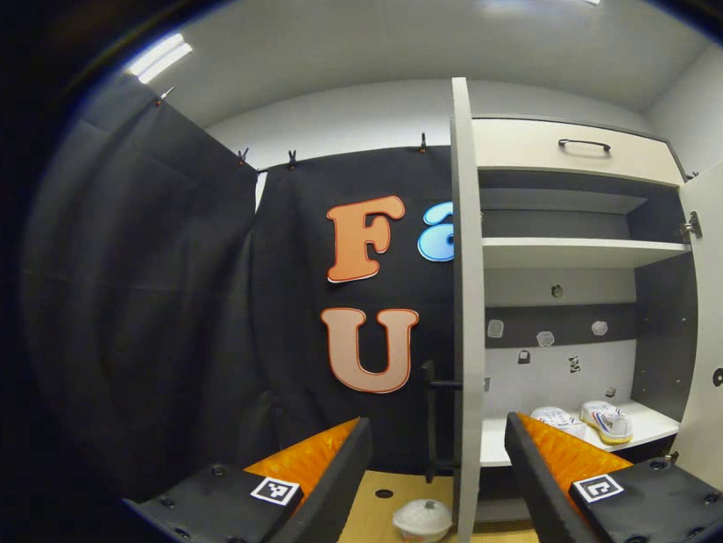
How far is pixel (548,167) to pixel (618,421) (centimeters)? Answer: 60.4
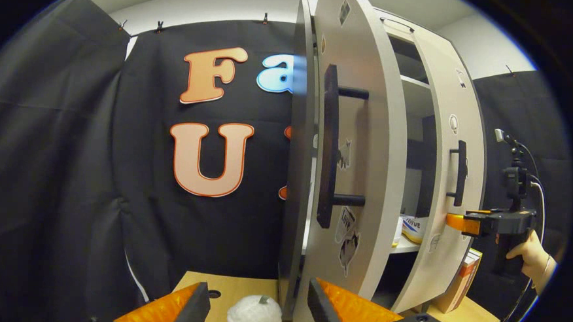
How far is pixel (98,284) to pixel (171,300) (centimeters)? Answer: 80.5
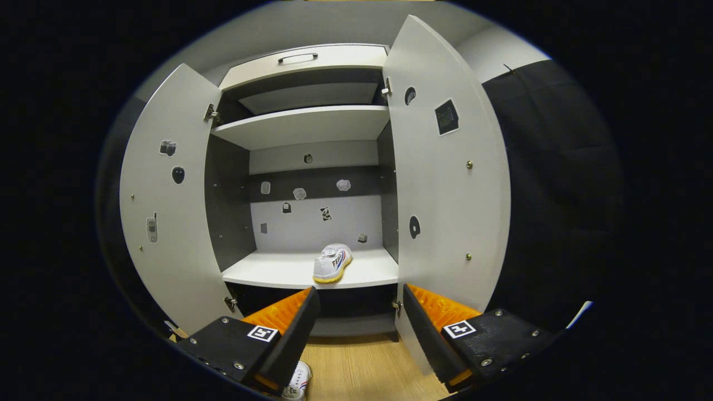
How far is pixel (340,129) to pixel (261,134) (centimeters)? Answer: 24.3
